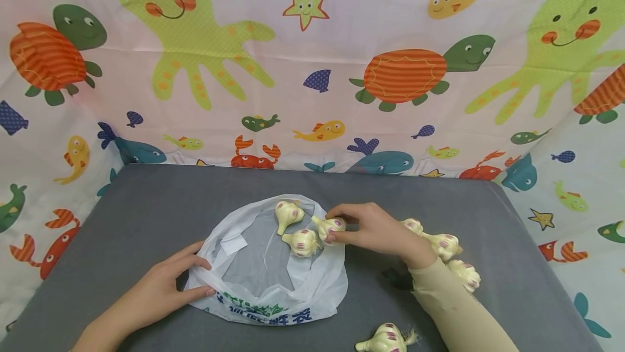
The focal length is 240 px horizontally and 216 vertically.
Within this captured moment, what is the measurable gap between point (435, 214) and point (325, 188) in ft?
0.91

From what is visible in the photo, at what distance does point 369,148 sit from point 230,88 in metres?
0.34

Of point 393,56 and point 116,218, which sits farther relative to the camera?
point 116,218

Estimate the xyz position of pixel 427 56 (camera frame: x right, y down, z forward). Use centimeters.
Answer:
(19.7, -22.5, 40.2)

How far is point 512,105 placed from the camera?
47.7cm

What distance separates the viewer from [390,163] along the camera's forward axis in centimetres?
62.1

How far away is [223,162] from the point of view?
2.029 feet

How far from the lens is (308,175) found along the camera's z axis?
627mm

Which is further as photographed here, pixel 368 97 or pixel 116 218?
pixel 116 218

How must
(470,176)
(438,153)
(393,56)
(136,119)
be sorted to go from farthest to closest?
(470,176) > (438,153) > (136,119) > (393,56)

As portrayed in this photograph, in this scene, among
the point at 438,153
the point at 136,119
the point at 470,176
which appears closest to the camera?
the point at 136,119

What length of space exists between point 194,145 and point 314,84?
1.100 feet

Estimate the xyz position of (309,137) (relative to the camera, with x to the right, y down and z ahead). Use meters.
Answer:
(-0.003, -0.098, 0.540)

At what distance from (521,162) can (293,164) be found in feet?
2.12

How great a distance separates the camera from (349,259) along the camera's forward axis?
49.1 cm

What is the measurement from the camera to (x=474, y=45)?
1.259 ft

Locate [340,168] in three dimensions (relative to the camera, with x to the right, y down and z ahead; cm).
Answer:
(7.7, -2.3, 63.1)

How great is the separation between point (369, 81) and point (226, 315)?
520 mm

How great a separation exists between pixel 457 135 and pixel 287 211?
1.410 feet

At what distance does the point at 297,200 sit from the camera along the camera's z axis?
0.53m

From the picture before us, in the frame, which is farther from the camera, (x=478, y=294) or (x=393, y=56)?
(x=478, y=294)

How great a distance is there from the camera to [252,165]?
62.2 centimetres

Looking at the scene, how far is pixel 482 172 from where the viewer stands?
64.6 cm
